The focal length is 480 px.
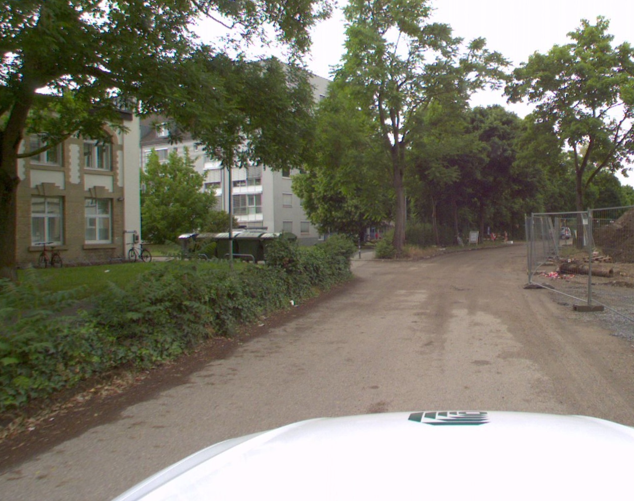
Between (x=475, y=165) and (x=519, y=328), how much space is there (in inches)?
1062

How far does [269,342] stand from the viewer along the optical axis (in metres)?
7.04

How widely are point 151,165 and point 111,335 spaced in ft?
134

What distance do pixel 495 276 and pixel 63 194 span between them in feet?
68.4

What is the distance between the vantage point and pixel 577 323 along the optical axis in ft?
23.9

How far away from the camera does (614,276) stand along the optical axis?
42.4 ft

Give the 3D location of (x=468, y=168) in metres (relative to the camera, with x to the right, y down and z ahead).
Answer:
(8.74, -4.71, 26.66)

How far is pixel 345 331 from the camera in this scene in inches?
296

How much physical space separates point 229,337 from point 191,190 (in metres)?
38.1

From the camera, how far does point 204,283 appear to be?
7.52 metres

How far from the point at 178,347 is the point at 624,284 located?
1104 cm

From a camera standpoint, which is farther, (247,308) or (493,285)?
(493,285)

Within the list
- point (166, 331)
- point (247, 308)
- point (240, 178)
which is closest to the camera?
point (166, 331)

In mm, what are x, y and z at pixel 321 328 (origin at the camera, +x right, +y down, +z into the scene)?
(141, 1207, 7858)

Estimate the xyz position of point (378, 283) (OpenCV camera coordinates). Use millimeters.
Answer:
(1837, 932, 14037)

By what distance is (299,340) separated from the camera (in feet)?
23.3

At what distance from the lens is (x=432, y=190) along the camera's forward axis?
2880cm

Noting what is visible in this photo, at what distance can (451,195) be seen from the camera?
33713 millimetres

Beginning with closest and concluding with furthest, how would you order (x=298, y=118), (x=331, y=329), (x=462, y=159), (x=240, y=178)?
(x=331, y=329) → (x=298, y=118) → (x=462, y=159) → (x=240, y=178)

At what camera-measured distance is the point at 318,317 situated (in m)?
8.74

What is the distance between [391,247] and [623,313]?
1611cm

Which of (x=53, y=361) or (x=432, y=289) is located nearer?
(x=53, y=361)

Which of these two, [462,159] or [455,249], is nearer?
[462,159]
